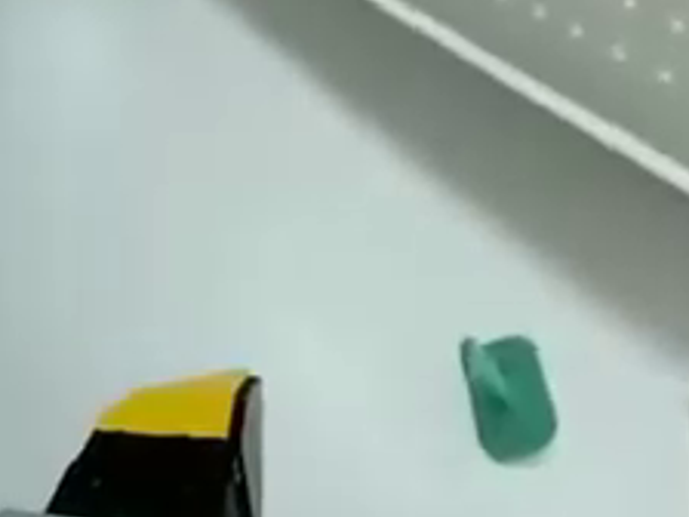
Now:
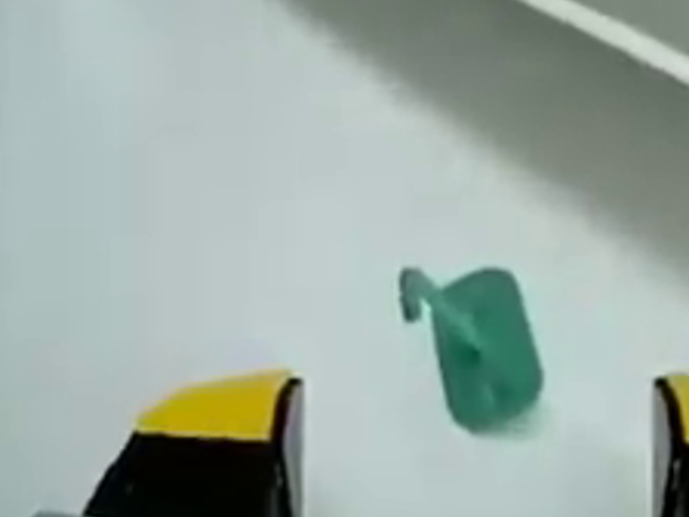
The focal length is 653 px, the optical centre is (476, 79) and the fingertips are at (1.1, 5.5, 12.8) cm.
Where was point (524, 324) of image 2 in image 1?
[542, 382]
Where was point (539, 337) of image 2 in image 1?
[553, 393]
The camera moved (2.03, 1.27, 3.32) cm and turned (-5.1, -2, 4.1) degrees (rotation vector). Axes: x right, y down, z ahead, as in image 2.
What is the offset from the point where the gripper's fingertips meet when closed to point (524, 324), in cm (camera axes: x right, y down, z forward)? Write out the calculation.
Same point in image 1: (542, 382)
Lens distortion: too large to triangulate
Estimated depth ≈ 15.1 cm
Right of the camera ≈ 1.2 cm
Down from the camera ≈ 6.0 cm
Offset = (right, down, depth) - fingertips = (1.2, 6.0, 15.1) - (1.1, 5.5, 12.8) = (0.1, 0.5, 2.3) cm
Between the fingers? no
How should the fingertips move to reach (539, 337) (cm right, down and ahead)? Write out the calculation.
Same point in image 1: (553, 393)
Lens distortion: too large to triangulate
Estimated depth ≈ 15.9 cm
Right of the camera ≈ 1.6 cm
Down from the camera ≈ 6.7 cm
Offset = (right, down, depth) - fingertips = (1.6, 6.7, 15.9) - (1.1, 5.5, 12.8) = (0.5, 1.2, 3.1) cm
Between the fingers? no
